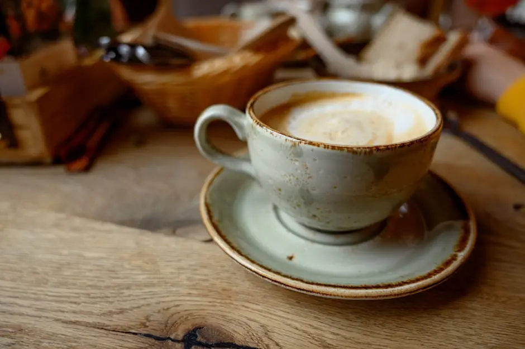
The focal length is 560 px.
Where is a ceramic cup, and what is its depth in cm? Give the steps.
Position in the image: (323, 165)
Edges: (195, 138), (423, 175)
Apparent size = sqrt((423 - 195)**2 + (175 - 138)**2) = 231 px
True size ~ 13.1 cm
Depth = focal length * true size / apparent size = 560 * 13.1 / 231 = 31.8 cm
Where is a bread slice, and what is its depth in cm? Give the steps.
Position in the image: (404, 41)
Edges: (362, 51), (442, 32)
Apparent size = sqrt((442 - 362)**2 + (51 - 32)**2) = 82 px
True size ~ 8.0 cm
Depth = focal length * true size / apparent size = 560 * 8.0 / 82 = 54.6 cm
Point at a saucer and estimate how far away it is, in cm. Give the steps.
Position in the image: (341, 255)
Edges: (207, 228), (471, 251)
Apparent size = sqrt((471 - 207)**2 + (251 - 228)**2) = 265 px
True size ~ 15.9 cm
Depth = focal length * true size / apparent size = 560 * 15.9 / 265 = 33.6 cm
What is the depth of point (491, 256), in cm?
34.6
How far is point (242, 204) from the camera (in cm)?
37.1
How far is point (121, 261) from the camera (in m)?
0.339
